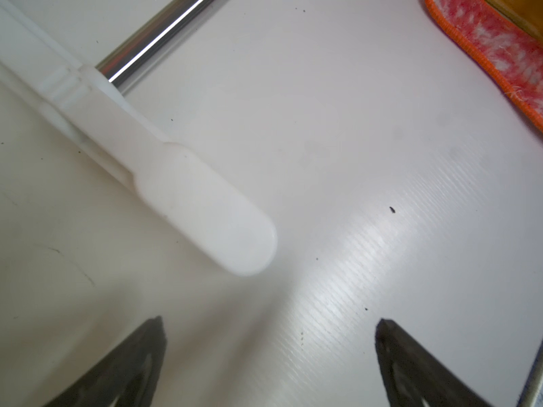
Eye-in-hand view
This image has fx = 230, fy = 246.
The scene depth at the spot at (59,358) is 11.9 cm.
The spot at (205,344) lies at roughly 13.3 cm from the camera.
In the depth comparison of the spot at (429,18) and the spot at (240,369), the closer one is the spot at (240,369).
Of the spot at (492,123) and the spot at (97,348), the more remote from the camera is the spot at (492,123).
